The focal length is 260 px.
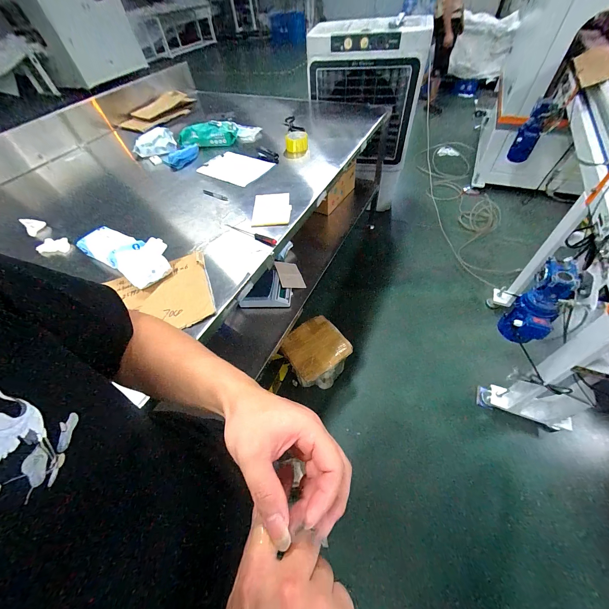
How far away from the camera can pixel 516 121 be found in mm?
1647

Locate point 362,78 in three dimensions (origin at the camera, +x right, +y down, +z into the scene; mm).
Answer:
(295, -1145, 1328)

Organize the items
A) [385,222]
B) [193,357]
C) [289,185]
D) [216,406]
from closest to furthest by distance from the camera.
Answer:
[216,406], [193,357], [289,185], [385,222]

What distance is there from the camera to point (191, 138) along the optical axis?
1.23m

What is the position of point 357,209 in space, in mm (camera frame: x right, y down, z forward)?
(325, -588, 1617)

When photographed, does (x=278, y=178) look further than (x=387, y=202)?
No

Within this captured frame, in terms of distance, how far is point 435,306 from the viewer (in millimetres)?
1639

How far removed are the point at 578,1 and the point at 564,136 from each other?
1.879ft

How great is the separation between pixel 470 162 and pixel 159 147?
228.4 cm

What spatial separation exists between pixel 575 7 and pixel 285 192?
1762mm

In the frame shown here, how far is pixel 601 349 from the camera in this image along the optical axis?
2.437ft

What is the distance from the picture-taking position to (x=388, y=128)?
1.49m

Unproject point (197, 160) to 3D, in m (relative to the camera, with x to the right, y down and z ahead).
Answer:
(-0.491, -0.665, 1.204)

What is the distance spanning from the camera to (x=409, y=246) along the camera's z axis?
1835mm

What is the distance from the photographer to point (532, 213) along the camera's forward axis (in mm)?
1820

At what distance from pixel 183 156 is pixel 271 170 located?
16.90 inches

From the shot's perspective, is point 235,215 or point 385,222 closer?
point 235,215

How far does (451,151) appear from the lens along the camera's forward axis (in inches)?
90.53

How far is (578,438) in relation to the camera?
3.786 ft

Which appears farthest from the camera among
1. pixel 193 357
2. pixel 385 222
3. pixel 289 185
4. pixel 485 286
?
pixel 385 222

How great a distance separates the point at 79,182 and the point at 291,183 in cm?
118.1

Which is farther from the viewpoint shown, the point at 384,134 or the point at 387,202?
the point at 387,202

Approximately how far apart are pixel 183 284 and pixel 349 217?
115.3 cm
